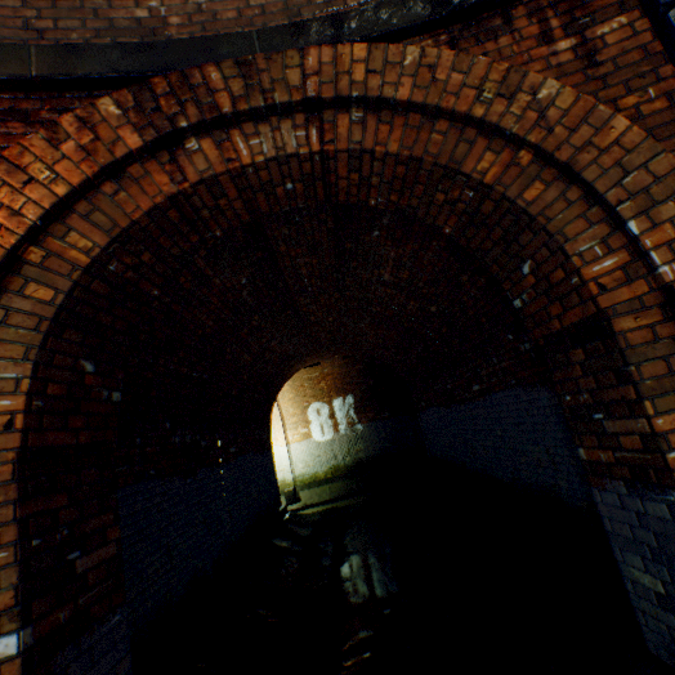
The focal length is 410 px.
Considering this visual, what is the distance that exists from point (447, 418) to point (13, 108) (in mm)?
8728

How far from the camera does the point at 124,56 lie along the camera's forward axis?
106 inches

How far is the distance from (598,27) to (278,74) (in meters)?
2.10

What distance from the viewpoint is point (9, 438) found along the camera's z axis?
2200mm

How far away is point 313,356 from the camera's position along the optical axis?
1352 cm

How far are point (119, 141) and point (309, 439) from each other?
15.5 meters

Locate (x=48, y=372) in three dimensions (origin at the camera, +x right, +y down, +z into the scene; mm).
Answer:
(-1602, 189, 2420)

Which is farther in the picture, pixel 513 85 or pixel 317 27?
pixel 317 27

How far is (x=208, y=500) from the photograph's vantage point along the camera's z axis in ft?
21.5

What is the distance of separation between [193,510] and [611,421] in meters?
5.37

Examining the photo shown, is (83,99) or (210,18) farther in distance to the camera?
(210,18)

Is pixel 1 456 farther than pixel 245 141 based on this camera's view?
No

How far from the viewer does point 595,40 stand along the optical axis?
2.46m

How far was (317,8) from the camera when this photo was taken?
293cm

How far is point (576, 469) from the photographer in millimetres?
4321

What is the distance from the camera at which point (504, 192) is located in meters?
2.50

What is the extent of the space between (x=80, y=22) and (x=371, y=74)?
206 centimetres

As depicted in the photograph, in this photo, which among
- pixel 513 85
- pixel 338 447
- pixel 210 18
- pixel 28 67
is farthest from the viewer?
pixel 338 447

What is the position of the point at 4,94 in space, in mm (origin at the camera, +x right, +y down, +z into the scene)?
(-2070, -1526, 2624)

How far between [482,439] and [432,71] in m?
6.19

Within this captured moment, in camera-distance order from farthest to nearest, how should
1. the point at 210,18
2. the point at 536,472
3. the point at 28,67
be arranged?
1. the point at 536,472
2. the point at 210,18
3. the point at 28,67

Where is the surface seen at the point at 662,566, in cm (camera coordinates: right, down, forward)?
(188, 131, 234)

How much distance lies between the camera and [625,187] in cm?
217
